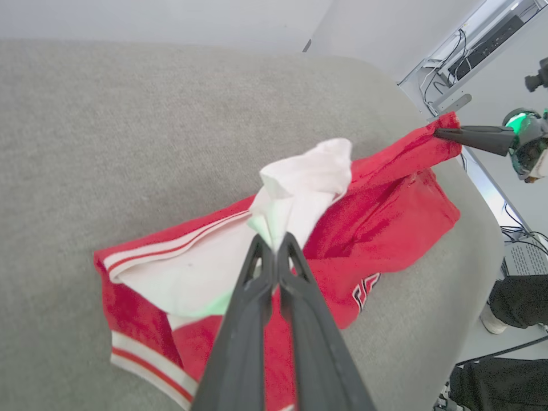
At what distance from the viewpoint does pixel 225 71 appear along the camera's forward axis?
13.92 inches

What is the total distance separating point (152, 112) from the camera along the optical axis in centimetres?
27.1

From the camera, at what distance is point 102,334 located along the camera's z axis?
0.174m

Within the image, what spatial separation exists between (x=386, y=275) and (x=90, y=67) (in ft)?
1.208

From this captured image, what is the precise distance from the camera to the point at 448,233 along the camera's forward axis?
38.5 cm

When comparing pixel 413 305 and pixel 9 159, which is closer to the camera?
pixel 9 159

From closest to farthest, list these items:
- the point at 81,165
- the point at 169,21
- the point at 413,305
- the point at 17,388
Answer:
the point at 17,388
the point at 81,165
the point at 413,305
the point at 169,21

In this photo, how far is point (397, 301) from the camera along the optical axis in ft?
0.948

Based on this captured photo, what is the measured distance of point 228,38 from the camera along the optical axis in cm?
48.4

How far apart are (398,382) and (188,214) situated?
24.0 cm

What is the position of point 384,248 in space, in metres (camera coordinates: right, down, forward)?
(0.117, 0.045, 0.299)

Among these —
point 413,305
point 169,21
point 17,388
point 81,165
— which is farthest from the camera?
point 169,21

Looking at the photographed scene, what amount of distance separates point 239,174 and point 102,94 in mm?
148

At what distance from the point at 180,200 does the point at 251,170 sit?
79 millimetres

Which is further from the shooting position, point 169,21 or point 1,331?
point 169,21

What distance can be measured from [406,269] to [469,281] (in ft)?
0.405

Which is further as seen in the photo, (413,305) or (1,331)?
(413,305)

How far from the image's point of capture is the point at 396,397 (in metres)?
0.251

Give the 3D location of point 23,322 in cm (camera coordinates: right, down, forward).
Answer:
(-14.4, 6.8, 16.1)

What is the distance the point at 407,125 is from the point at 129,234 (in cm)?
46.1

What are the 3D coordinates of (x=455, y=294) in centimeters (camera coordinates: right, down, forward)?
(22.1, 10.9, 34.2)

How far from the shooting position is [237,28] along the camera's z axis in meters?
0.475

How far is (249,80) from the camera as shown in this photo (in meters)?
0.361
